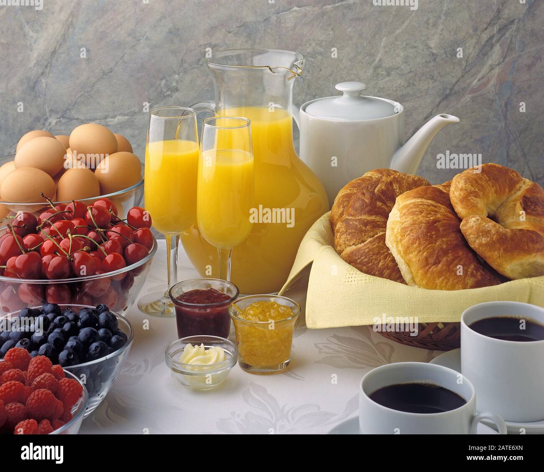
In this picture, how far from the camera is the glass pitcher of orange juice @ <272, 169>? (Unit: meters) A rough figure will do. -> Looks like 1.00 m.
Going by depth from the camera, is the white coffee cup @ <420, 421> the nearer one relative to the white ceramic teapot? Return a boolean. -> true
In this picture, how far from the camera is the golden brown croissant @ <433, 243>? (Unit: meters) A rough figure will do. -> I'd say 0.86 m.
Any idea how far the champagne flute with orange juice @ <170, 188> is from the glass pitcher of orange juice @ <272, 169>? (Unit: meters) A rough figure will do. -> 0.11 m or so.
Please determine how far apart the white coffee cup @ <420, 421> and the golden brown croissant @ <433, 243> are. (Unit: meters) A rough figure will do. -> Around 0.24 m, point to point.
